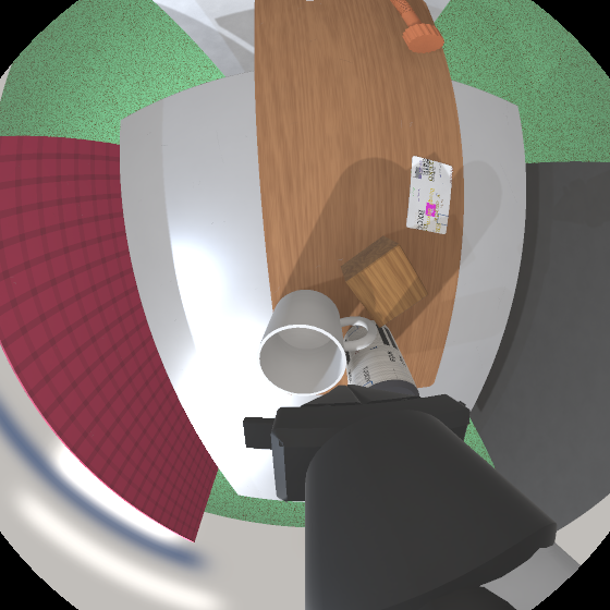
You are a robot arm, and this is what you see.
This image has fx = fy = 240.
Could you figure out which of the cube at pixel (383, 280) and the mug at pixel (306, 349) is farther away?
the mug
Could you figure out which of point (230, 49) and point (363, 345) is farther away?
point (230, 49)
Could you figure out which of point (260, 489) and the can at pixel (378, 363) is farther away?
point (260, 489)
